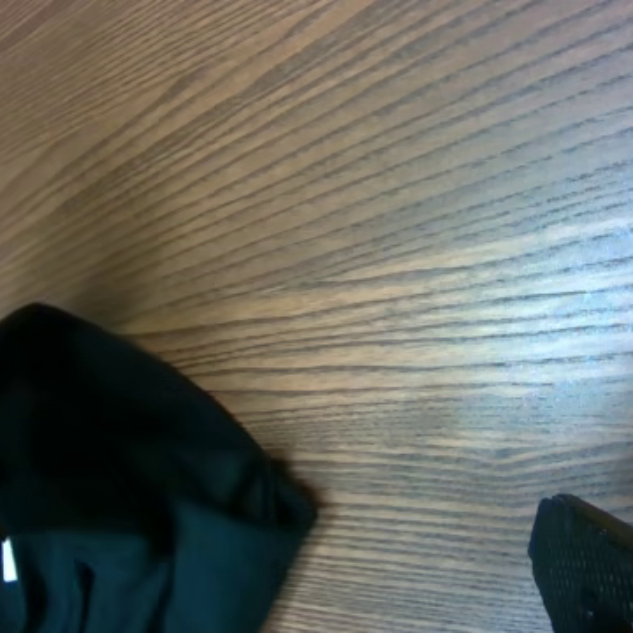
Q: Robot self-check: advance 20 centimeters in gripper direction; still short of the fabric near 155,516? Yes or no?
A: No
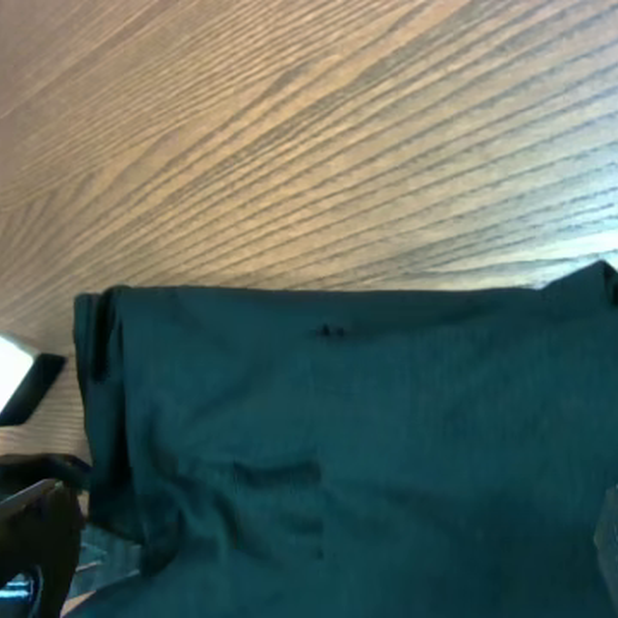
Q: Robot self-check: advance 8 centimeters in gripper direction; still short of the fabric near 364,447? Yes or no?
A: Yes
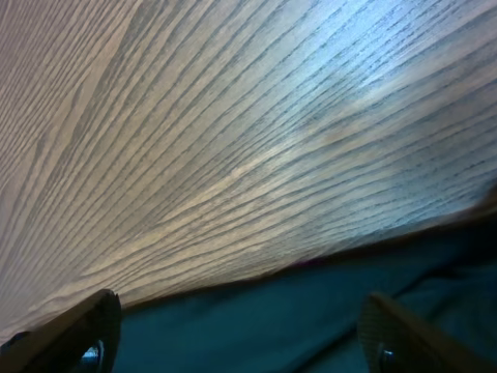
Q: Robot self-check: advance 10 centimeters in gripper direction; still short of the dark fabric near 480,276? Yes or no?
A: No
